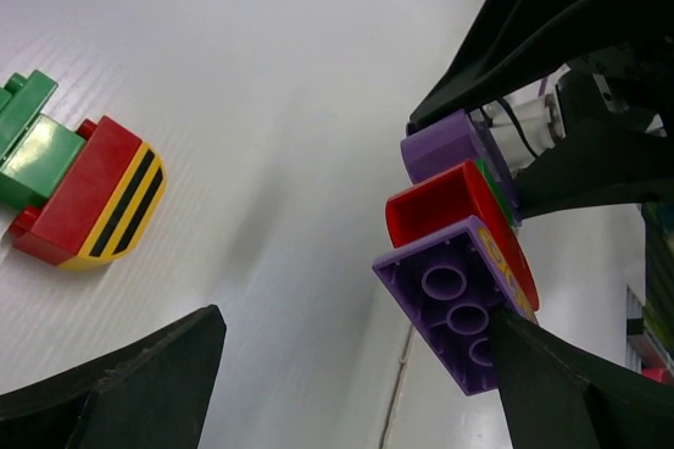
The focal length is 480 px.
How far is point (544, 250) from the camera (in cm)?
60.8
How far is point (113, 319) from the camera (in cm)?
23.1
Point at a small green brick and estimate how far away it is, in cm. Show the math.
Location: (27, 179)
Edge pixels: (8, 204), (64, 128)
Size in pixels = sqrt((64 - 8)**2 + (204 - 128)**2) = 94 px
Physical size ~ 3.9 cm
Depth = focal length * physical size / size in pixels = 480 * 3.9 / 94 = 19.9 cm
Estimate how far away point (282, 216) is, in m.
0.316
